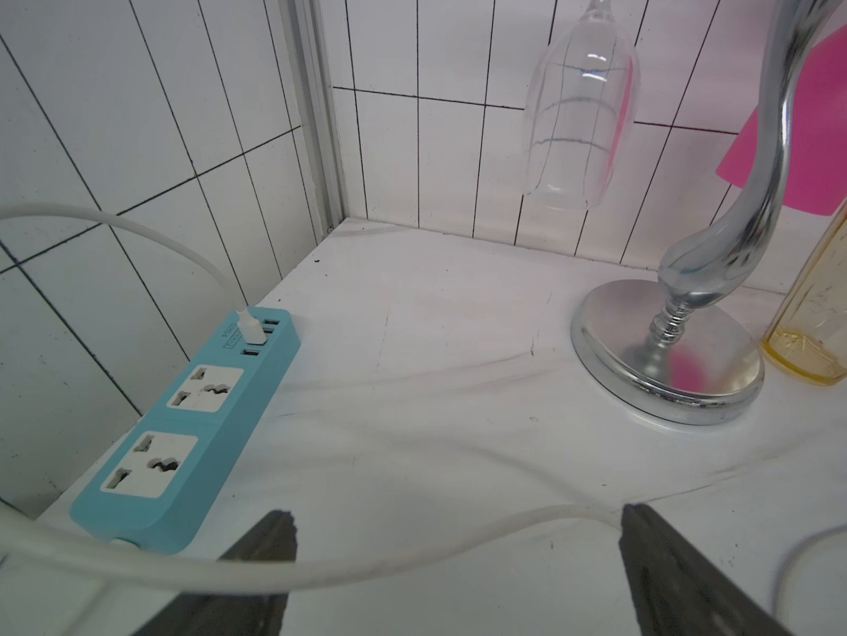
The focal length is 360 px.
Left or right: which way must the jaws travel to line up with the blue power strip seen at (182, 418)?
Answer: left
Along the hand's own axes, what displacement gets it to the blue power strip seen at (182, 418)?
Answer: left 15.4 cm, down 5.9 cm, forward 10.2 cm
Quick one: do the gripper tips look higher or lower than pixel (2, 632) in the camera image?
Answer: higher
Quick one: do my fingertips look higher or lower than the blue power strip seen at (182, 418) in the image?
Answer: lower
